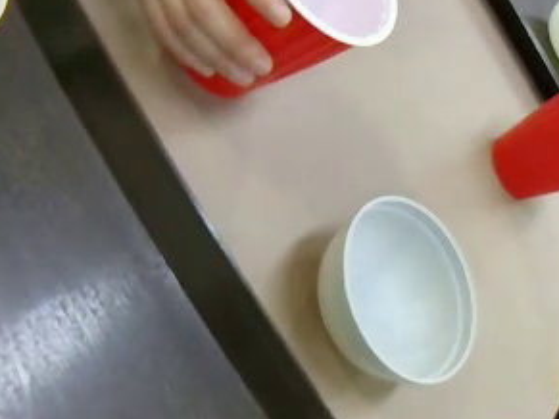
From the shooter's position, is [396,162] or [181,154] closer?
[181,154]

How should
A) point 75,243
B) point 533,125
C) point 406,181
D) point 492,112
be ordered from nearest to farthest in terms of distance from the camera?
point 75,243, point 406,181, point 533,125, point 492,112

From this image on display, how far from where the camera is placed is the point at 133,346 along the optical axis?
318 millimetres

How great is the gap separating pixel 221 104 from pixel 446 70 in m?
0.263

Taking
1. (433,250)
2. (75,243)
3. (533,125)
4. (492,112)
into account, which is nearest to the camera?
(75,243)

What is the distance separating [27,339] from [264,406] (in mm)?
129

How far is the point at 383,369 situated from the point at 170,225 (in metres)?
0.135

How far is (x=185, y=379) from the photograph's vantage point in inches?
13.01

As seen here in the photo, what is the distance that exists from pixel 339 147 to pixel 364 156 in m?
0.023

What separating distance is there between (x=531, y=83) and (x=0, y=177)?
574 millimetres

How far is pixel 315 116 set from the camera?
1.511 ft

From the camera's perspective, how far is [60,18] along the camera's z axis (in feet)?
1.094

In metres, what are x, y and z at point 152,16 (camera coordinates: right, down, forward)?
(-0.071, -0.106, 0.371)

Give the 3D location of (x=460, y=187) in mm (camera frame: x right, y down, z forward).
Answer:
(144, -18, 545)

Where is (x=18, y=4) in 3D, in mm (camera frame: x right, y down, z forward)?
(-138, -105, 337)

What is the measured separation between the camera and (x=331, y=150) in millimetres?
458

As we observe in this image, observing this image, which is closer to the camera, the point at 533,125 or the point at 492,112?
the point at 533,125

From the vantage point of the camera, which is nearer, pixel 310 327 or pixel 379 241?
pixel 310 327

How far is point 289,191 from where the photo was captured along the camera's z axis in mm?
423

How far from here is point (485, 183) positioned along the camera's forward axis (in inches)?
22.43

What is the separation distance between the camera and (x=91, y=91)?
0.338 m

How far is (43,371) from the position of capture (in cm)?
28.5

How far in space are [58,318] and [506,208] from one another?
1.352ft
